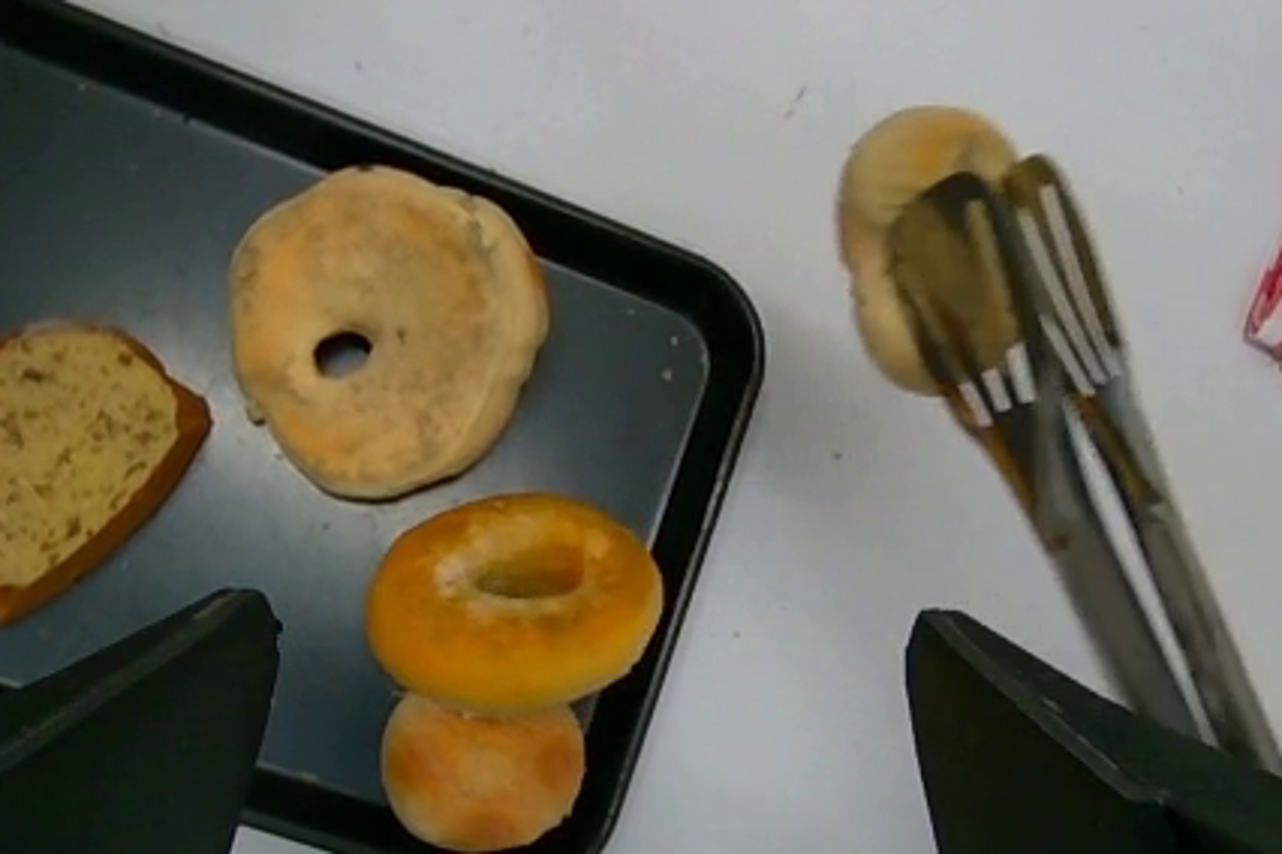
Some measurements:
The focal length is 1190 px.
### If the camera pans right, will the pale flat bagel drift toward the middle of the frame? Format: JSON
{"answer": "no"}

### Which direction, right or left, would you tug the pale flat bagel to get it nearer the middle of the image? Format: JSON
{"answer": "right"}

